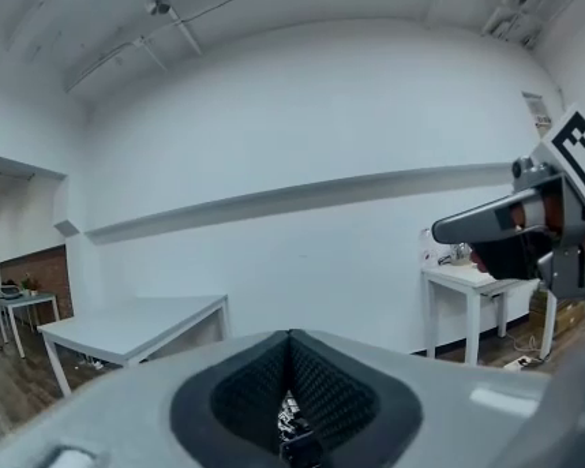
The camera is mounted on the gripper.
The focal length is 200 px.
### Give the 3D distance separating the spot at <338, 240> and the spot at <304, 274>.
Approximately 0.37 meters.

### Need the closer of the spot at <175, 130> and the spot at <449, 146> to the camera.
The spot at <449, 146> is closer to the camera.

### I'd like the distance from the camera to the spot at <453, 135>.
It's about 1.30 meters away.

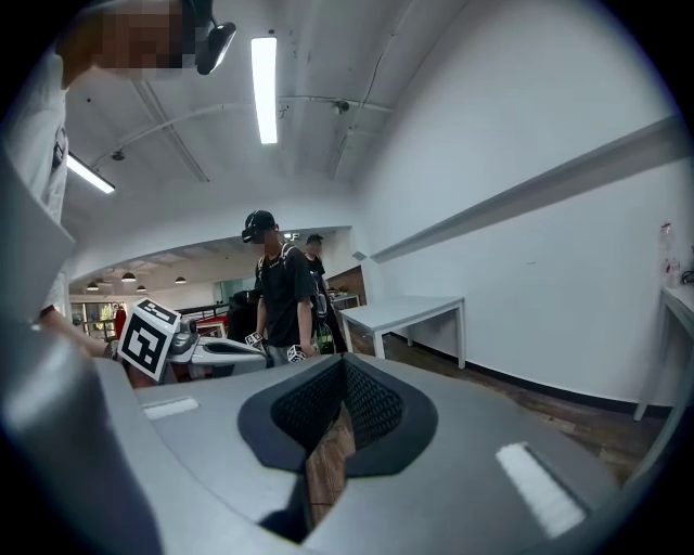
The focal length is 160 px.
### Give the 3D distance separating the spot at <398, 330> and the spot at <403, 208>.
Approximately 1.96 meters.

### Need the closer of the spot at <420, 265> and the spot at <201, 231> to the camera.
The spot at <420, 265> is closer to the camera.

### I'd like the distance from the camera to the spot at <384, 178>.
It's about 2.09 meters away.

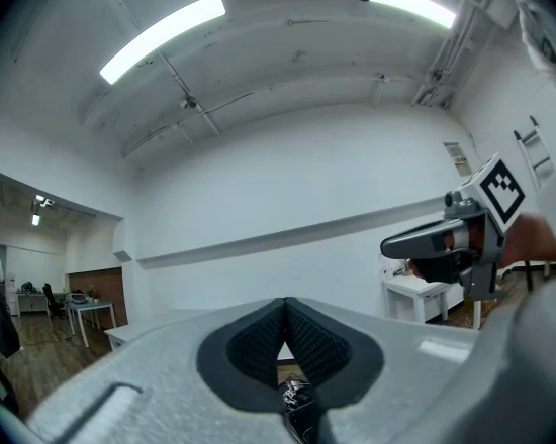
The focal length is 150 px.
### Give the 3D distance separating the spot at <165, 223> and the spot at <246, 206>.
Approximately 1.24 meters.

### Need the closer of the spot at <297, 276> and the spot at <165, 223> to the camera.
The spot at <297, 276> is closer to the camera.

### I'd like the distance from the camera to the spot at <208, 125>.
It's about 1.89 meters away.

